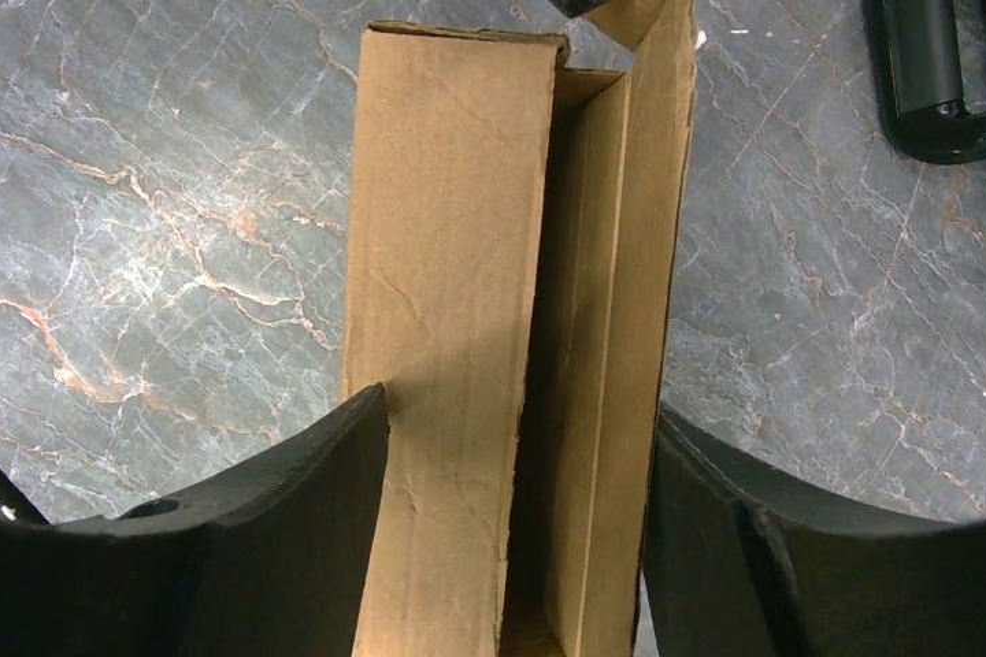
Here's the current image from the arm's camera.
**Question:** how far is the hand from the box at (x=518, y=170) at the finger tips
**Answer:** 5.7 cm

